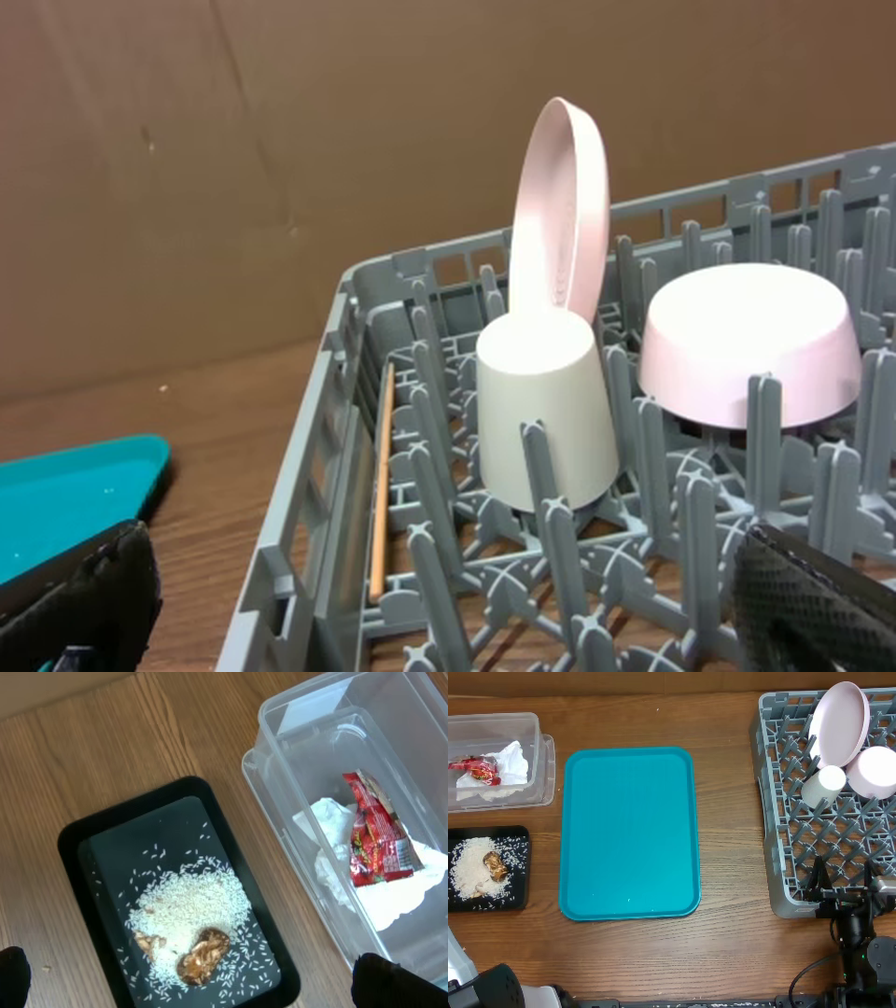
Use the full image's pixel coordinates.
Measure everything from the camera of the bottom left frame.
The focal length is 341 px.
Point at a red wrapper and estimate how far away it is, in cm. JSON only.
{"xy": [376, 836], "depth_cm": 36.3}
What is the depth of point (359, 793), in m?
0.384
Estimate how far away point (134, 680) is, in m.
0.463
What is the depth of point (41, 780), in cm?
43.2
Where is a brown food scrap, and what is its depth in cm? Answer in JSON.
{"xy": [204, 953], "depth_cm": 38.2}
